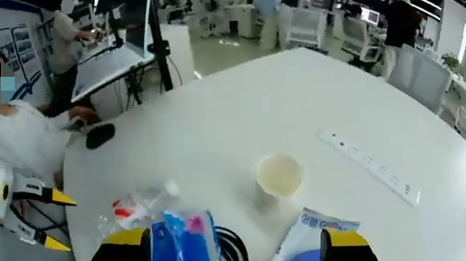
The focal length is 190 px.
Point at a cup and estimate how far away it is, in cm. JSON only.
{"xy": [279, 176], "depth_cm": 25.5}
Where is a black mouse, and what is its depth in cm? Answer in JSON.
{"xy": [99, 135], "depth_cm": 43.6}
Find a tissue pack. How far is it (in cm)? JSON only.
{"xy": [185, 250], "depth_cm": 21.9}
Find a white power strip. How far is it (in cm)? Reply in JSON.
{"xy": [370, 167], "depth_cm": 33.7}
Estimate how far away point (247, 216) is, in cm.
29.3
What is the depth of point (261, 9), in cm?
280.4
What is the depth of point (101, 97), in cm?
147.4
